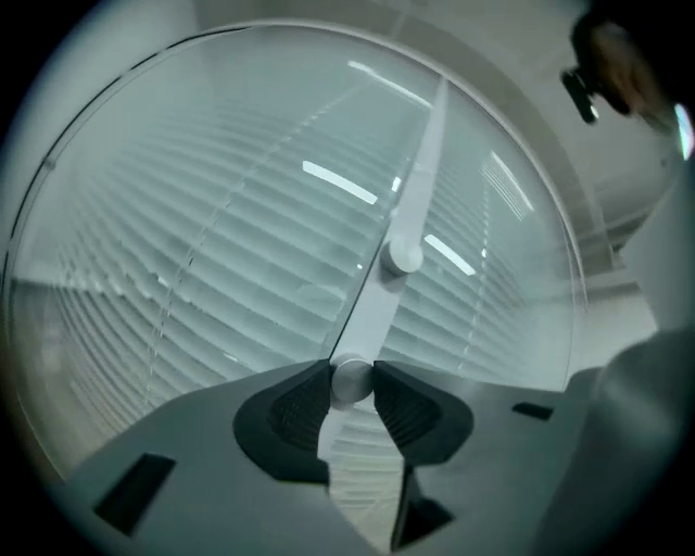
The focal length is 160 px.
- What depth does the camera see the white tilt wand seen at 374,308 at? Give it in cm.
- 12.4 cm
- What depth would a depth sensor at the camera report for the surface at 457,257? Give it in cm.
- 20.9 cm
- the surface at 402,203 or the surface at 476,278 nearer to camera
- the surface at 402,203
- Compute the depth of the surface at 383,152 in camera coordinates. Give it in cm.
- 20.9 cm
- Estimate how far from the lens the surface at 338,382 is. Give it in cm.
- 10.4 cm
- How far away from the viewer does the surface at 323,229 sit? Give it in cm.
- 16.4 cm
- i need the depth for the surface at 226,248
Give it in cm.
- 13.6 cm
